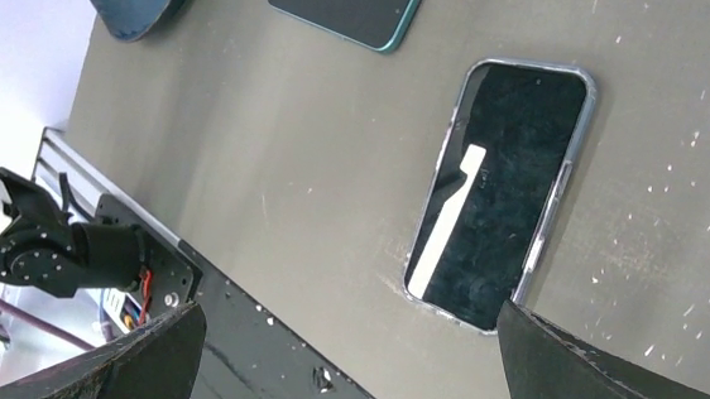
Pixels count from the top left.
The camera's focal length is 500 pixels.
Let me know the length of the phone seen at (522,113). 5.9 inches
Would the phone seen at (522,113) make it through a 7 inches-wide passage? Yes
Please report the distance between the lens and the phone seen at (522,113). 10.6 inches
